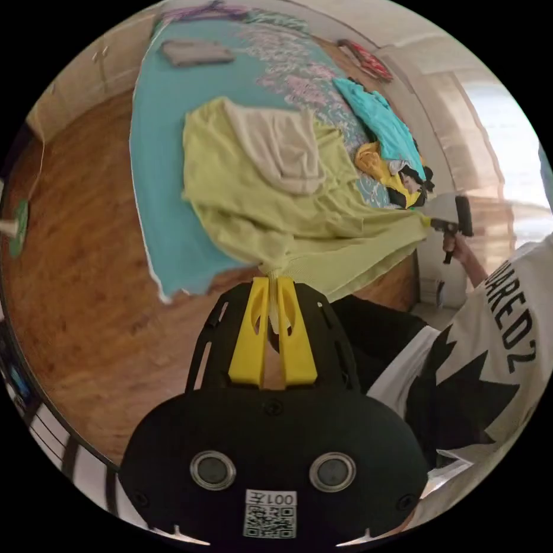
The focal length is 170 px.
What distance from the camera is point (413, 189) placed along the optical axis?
608mm

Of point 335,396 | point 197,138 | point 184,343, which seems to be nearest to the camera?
point 335,396

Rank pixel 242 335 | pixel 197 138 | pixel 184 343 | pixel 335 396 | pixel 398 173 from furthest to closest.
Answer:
1. pixel 184 343
2. pixel 398 173
3. pixel 197 138
4. pixel 242 335
5. pixel 335 396

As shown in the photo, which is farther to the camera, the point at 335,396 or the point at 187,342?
the point at 187,342

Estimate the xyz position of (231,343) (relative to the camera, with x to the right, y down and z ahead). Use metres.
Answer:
(-0.021, 0.032, 0.073)

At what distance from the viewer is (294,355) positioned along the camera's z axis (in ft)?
0.23

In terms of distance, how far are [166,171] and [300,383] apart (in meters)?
0.40

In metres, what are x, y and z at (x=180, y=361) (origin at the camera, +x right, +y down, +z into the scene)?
(-0.518, 0.452, 0.737)

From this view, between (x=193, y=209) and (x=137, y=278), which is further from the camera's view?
(x=137, y=278)

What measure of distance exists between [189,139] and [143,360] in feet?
3.19

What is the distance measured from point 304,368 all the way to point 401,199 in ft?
2.81

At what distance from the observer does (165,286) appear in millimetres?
304

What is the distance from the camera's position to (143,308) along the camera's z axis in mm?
637

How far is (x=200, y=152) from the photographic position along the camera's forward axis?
263 mm

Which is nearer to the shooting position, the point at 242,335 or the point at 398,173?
the point at 242,335

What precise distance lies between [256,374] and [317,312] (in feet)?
0.15

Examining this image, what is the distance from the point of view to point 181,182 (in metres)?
0.27

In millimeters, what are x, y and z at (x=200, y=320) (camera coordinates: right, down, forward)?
(-380, 215, 765)

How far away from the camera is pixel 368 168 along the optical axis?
1.526 ft

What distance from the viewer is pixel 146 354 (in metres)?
0.65

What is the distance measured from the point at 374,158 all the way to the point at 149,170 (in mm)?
680

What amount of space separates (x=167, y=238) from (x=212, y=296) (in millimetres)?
539

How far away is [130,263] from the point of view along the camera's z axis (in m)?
0.59
